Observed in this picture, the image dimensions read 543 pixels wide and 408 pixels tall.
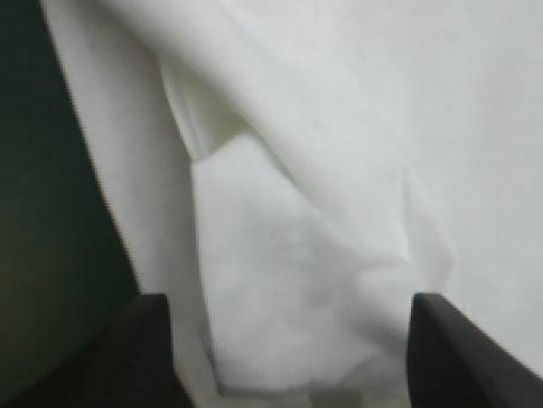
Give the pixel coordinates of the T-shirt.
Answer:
[446,106]

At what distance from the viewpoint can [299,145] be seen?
0.140m

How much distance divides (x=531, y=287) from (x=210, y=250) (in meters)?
0.103

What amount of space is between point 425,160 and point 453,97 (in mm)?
21

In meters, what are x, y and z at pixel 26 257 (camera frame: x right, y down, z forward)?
(-0.071, 0.015, 0.171)

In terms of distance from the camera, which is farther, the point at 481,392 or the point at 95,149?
the point at 95,149

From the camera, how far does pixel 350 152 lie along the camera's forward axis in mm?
150

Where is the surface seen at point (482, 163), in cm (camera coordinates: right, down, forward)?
(6.3, -1.2, 17.2)

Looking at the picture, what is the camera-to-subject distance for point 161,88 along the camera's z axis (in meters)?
0.148

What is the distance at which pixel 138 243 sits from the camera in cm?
15.2

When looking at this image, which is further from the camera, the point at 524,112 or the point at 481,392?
the point at 524,112

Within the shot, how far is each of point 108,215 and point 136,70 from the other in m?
0.046

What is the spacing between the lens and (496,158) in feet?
0.566

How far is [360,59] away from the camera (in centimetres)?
16.2

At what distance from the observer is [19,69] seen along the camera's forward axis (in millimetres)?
162

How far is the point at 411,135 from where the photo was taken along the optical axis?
0.544 feet

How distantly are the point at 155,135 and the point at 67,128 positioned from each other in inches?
1.29
